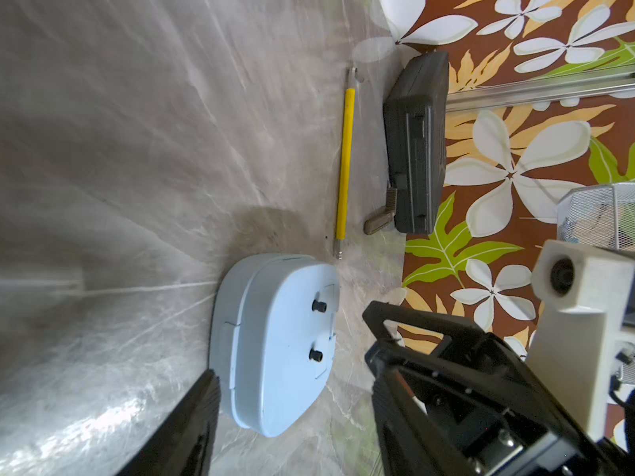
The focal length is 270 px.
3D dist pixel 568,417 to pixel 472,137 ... 61.3 cm
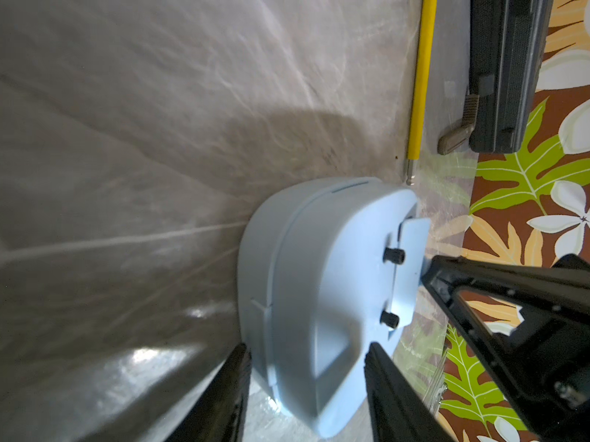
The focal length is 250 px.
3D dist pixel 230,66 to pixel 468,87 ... 36.4 cm
